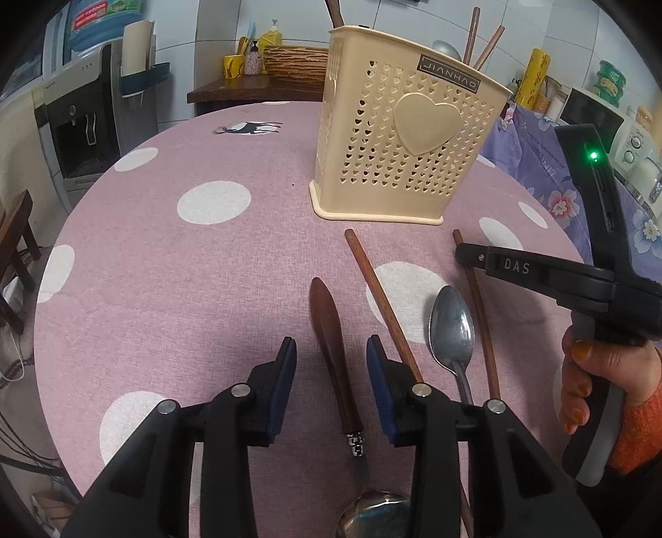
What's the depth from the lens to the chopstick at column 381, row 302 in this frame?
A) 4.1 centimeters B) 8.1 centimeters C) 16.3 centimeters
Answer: C) 16.3 centimeters
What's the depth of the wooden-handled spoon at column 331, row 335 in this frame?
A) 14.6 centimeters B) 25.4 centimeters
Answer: A) 14.6 centimeters
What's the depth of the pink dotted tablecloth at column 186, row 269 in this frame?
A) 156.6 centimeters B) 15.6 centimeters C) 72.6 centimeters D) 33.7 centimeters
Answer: B) 15.6 centimeters
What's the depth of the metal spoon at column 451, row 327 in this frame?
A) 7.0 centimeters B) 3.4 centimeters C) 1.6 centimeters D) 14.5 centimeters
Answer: D) 14.5 centimeters
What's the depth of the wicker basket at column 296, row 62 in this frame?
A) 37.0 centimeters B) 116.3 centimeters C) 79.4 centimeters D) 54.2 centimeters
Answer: D) 54.2 centimeters
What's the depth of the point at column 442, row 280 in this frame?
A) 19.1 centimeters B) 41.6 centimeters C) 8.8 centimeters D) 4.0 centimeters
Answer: A) 19.1 centimeters
